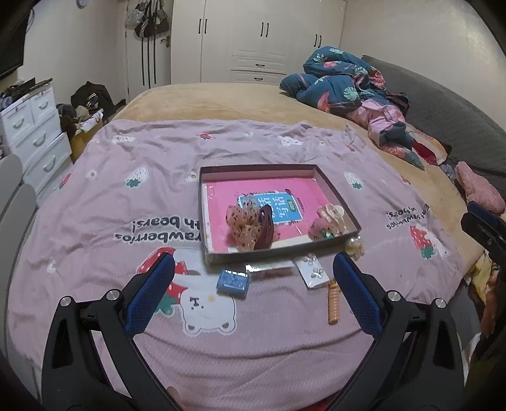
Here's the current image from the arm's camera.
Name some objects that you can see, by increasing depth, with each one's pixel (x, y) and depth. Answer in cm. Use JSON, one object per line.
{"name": "small blue box", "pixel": [236, 283], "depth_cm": 26.0}
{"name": "beige hair clip", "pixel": [334, 291], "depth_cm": 27.1}
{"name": "brown hair claw clip", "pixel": [265, 239], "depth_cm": 32.5}
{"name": "shallow pink box", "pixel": [294, 193], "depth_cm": 45.7}
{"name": "teal floral blanket", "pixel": [334, 81], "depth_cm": 103.3}

